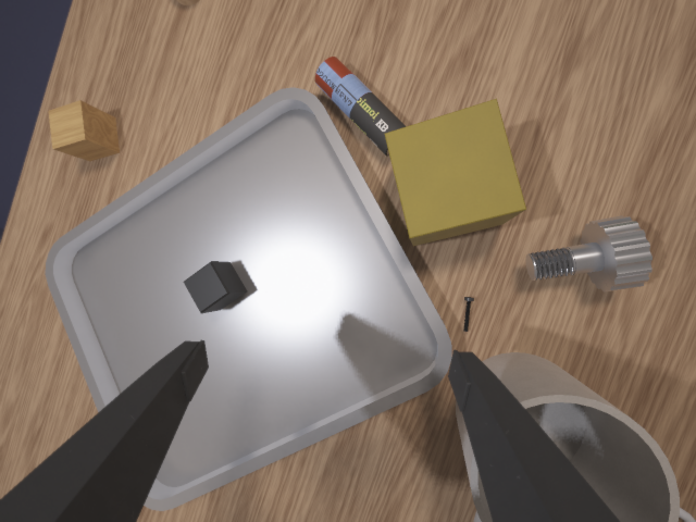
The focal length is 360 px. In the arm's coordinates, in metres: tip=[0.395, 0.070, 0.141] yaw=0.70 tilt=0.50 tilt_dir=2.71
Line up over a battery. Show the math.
Battery: pixel (357, 101)
Spot straight below the gripper: (362, 328)
Offset right in the image ≈ -0.006 m
Offset up in the image ≈ 0.141 m
Image right, in the arm's axes = (cos(yaw), sin(yaw)) = (cos(0.70), sin(0.70)) = (0.765, 0.644)
Image up, in the arm's axes = (-sin(yaw), cos(yaw)) = (-0.644, 0.765)
Move = offset right × image right + offset up × image up = -0.006 × (0.765, 0.644) + 0.141 × (-0.644, 0.765) = (-0.095, 0.104) m
Target = tip + move = (0.395, 0.070) + (-0.095, 0.104) = (0.300, 0.174) m
Distance to move = √((-0.095)² + 0.104²) = 0.141 m
Already lined up (within 0.02 m)? 0.141 ≥ 0.02, so no
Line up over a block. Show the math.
Block: pixel (214, 286)
Spot straight below the gripper: (362, 328)
Offset right in the image ≈ -0.093 m
Offset up in the image ≈ 0.023 m
Image right, in the arm's axes = (cos(yaw), sin(yaw)) = (cos(0.70), sin(0.70)) = (0.765, 0.644)
Image up, in the arm's axes = (-sin(yaw), cos(yaw)) = (-0.644, 0.765)
Move = offset right × image right + offset up × image up = -0.093 × (0.765, 0.644) + 0.023 × (-0.644, 0.765) = (-0.086, -0.042) m
Target = tip + move = (0.395, 0.070) + (-0.086, -0.042) = (0.309, 0.028) m
Distance to move = √((-0.086)² + (-0.042)²) = 0.096 m
Already lined up (within 0.02 m)? 0.096 ≥ 0.02, so no
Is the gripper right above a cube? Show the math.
Cube: pixel (84, 132)
Spot straight below the gripper: (362, 328)
Offset right in the image ≈ -0.203 m
Offset up in the image ≈ 0.127 m
Image right, in the arm's axes = (cos(yaw), sin(yaw)) = (cos(0.70), sin(0.70)) = (0.765, 0.644)
Image up, in the arm's axes = (-sin(yaw), cos(yaw)) = (-0.644, 0.765)
Move = offset right × image right + offset up × image up = -0.203 × (0.765, 0.644) + 0.127 × (-0.644, 0.765) = (-0.237, -0.034) m
Target = tip + move = (0.395, 0.070) + (-0.237, -0.034) = (0.158, 0.036) m
Distance to move = √((-0.237)² + (-0.034)²) = 0.239 m
Lined up (within 0.02 m)? 0.239 ≥ 0.02, so no
